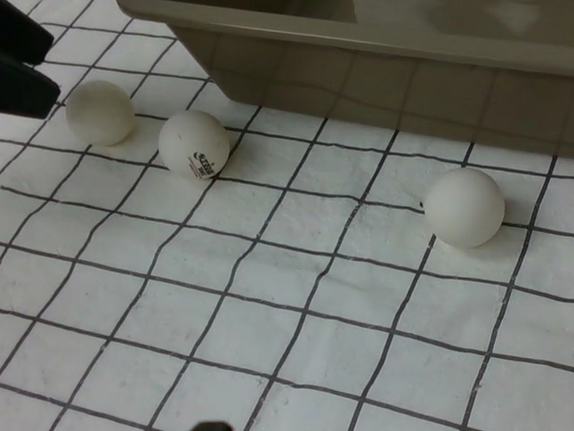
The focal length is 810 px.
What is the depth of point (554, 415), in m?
0.35
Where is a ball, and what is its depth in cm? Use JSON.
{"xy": [464, 204], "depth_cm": 39.0}
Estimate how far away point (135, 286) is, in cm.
43.9
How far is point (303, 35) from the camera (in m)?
0.40
